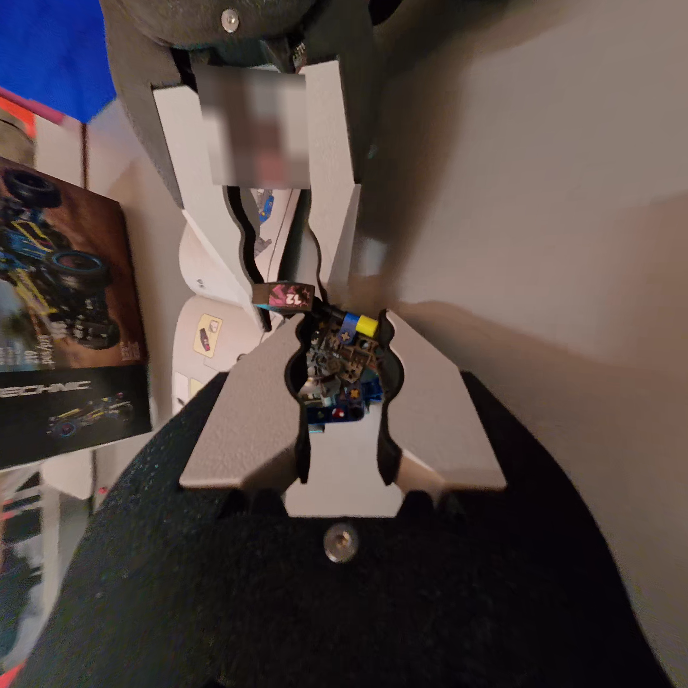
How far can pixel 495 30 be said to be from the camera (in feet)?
0.49

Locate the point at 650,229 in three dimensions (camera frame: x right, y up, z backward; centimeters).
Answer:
(12.8, 4.8, -12.0)

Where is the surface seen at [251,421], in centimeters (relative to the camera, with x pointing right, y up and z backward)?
(-2.5, -2.1, -7.7)

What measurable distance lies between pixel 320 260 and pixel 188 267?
0.16m

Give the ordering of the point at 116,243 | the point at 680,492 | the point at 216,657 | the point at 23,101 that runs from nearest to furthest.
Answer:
the point at 216,657 < the point at 680,492 < the point at 116,243 < the point at 23,101

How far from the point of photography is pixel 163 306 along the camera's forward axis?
290 millimetres

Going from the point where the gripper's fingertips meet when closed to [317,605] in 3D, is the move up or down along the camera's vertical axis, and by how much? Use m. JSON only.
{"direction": "down", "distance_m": 0.053}

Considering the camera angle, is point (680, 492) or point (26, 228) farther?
point (26, 228)

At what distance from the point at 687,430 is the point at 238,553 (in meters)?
0.17

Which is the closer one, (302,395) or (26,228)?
(302,395)

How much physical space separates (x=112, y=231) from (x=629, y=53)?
1.349 ft

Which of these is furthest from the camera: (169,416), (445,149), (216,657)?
(169,416)

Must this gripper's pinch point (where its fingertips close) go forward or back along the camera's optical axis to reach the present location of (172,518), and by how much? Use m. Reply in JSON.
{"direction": "back", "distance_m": 0.096}

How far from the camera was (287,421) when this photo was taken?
77mm

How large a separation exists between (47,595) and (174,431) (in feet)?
2.12

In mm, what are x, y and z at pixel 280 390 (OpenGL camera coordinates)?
(-19, -14, -87)

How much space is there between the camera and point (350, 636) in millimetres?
40

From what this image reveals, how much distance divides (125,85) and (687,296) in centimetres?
23.1

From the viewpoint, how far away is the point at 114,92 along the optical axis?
1.080 ft

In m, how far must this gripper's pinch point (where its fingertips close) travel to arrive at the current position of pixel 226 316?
0.12

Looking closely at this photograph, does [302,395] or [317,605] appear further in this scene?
[302,395]

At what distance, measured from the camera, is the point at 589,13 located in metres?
0.13

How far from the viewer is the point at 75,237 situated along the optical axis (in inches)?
10.82

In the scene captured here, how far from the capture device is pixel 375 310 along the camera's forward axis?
0.18 metres

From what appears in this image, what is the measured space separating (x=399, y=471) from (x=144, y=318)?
33.2 cm

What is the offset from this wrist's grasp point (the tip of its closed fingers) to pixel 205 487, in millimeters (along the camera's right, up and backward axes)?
(-30, -45, 90)

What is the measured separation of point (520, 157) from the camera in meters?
0.14
